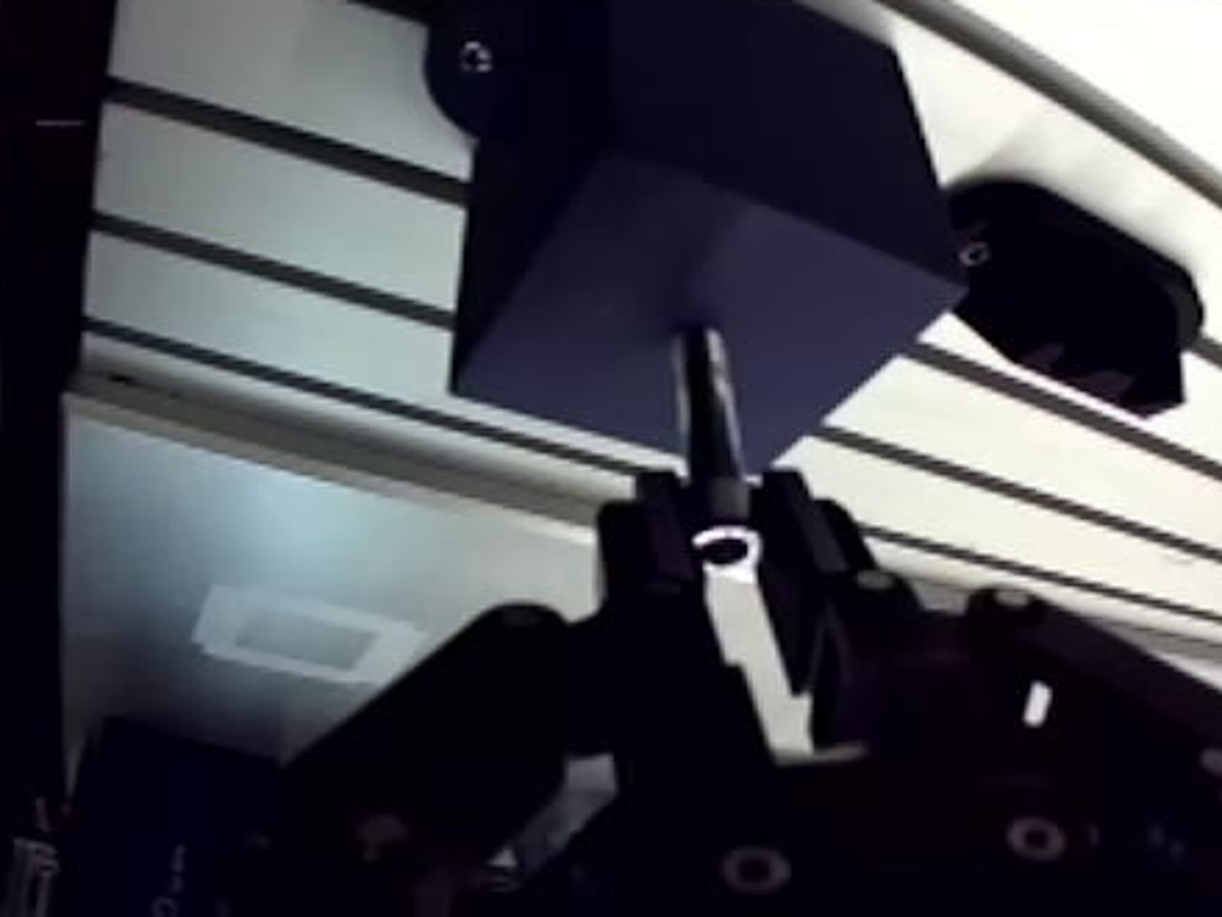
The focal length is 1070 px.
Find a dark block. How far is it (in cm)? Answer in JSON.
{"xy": [709, 184], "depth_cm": 16.6}
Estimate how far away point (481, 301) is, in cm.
20.6
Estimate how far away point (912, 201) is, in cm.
18.8
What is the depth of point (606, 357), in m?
0.204
